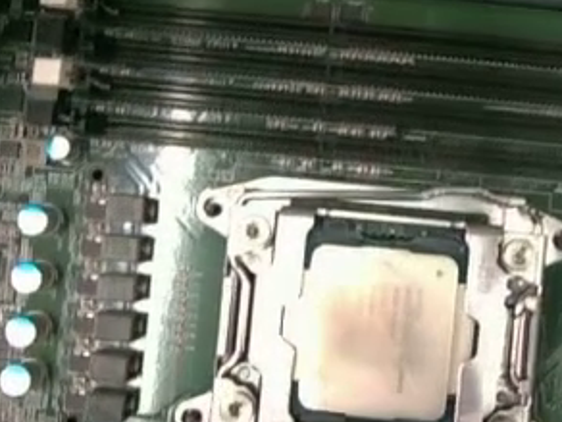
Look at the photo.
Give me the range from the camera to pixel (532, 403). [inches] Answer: 7.7 in.
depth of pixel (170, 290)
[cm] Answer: Approximately 20.9 cm.
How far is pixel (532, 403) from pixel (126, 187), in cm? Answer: My estimate is 12.3 cm.
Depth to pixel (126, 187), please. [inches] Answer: About 8.3 in.
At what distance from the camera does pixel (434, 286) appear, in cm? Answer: Estimated at 19.3 cm.
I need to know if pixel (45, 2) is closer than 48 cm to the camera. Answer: yes
